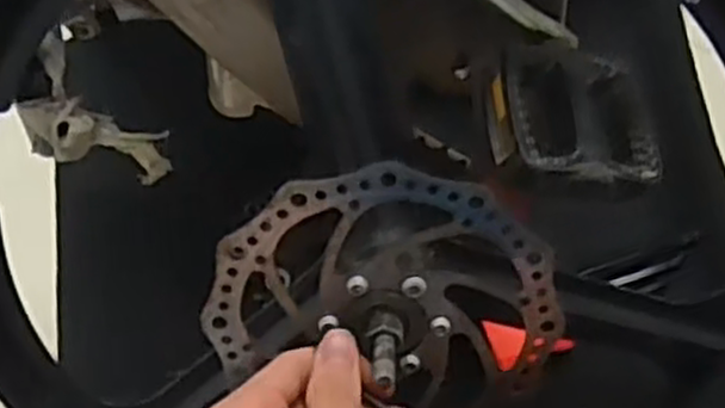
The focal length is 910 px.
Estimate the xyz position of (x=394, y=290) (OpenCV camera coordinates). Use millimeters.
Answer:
(14, 37, 391)

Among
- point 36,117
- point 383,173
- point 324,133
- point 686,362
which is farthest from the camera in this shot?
point 36,117

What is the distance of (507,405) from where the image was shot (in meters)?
0.412

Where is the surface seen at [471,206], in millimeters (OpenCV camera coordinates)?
(45, 1, 369)

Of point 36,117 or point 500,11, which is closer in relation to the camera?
point 500,11

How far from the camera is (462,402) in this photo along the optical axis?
41.5cm

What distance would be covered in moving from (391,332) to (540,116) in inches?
5.03

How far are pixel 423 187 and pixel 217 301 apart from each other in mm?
105

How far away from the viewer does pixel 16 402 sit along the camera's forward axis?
1.586ft

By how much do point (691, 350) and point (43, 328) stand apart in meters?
0.413

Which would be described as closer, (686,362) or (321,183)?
(321,183)

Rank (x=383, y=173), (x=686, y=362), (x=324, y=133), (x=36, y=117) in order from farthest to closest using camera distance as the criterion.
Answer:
(x=36, y=117) > (x=686, y=362) > (x=324, y=133) > (x=383, y=173)

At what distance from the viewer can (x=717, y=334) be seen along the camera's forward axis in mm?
453

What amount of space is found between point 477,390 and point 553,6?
18.8cm

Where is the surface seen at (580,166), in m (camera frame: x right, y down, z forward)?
(0.092, -0.016, 0.380)

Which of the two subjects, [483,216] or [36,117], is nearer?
[483,216]

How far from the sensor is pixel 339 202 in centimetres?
37.0

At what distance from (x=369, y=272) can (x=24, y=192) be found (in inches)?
13.74

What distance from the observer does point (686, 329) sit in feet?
1.498

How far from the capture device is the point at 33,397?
487mm

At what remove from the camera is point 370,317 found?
39.7cm

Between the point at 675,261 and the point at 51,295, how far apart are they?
16.44 inches

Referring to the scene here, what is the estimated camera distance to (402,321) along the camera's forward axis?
0.397m
